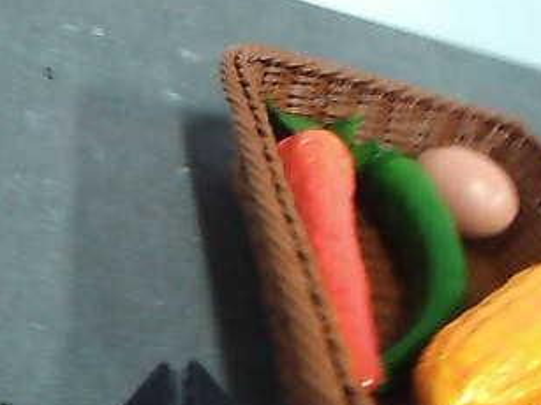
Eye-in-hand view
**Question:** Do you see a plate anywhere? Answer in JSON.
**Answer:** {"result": false}

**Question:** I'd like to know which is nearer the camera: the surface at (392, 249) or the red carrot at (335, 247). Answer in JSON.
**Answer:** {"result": "red carrot at (335, 247)"}

